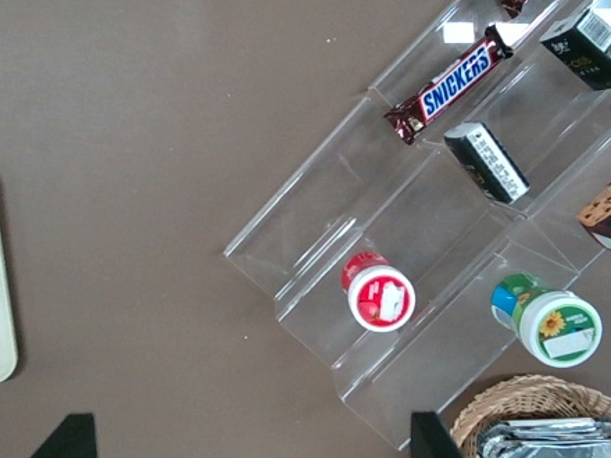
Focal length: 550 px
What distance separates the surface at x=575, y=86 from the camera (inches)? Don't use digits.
twenty-three inches
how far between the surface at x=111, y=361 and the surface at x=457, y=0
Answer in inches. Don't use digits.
twenty-one inches
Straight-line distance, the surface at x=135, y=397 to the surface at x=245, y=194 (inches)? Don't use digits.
eleven inches
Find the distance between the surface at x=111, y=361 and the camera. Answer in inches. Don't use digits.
twenty-five inches
